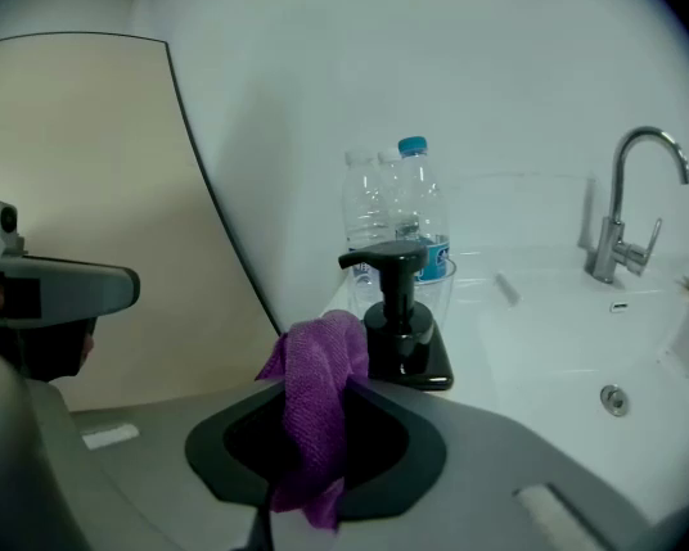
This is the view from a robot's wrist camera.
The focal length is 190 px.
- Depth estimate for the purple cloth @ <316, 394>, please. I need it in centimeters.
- 7.9 cm from the camera.
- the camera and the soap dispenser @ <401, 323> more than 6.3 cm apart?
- yes
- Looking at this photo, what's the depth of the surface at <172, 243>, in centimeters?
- 36.8 cm from the camera.
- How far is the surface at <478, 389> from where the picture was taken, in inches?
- 5.8 in, roughly.
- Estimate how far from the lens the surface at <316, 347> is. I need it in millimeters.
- Depth: 94 mm.
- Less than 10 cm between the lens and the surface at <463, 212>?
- no
